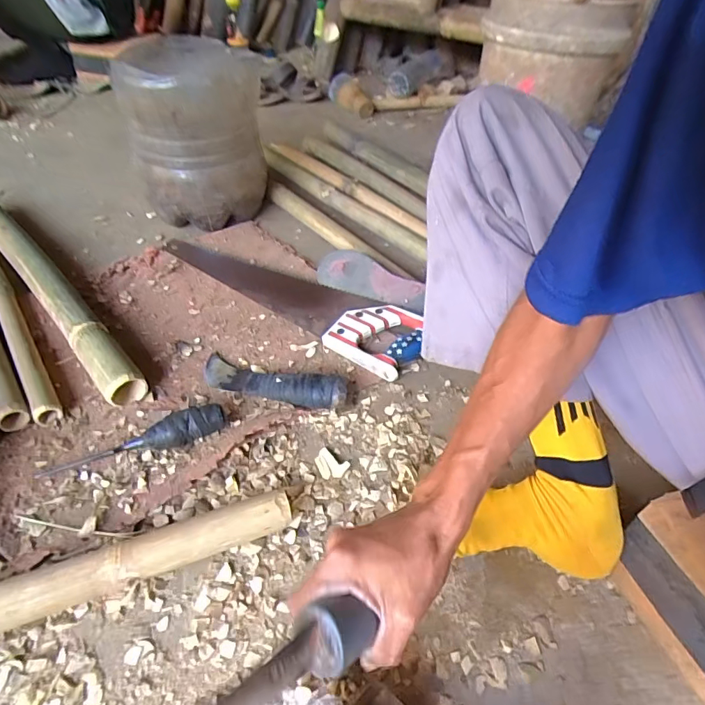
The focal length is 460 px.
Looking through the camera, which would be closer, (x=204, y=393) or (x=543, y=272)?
(x=543, y=272)

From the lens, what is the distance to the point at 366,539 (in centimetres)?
31.1

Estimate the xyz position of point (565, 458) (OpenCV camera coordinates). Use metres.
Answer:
(0.201, 0.100, 0.437)

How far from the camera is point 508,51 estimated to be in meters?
0.89

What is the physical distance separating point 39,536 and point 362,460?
1.097 feet

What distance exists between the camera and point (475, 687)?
0.40 m

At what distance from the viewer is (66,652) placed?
391mm

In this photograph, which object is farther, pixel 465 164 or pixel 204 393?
pixel 204 393

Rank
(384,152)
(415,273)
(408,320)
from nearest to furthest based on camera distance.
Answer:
(408,320) → (415,273) → (384,152)

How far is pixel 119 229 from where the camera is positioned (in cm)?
88.0

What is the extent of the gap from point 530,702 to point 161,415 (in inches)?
18.55

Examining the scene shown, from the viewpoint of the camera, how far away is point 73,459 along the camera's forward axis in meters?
0.51

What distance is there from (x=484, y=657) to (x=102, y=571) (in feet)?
1.13

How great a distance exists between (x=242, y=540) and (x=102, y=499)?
6.42 inches

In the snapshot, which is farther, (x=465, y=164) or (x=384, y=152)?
(x=384, y=152)

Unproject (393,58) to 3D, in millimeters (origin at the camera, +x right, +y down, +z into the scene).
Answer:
(144, -1037, 1630)

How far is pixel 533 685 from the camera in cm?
39.9

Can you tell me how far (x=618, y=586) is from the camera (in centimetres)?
46.0

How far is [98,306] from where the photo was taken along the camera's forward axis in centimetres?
69.3

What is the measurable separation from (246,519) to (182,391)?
0.740ft

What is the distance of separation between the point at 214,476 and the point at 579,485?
14.72 inches

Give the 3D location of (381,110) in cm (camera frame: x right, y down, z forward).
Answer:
(8.6, -71.9, 137.5)

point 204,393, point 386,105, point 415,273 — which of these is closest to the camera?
point 204,393
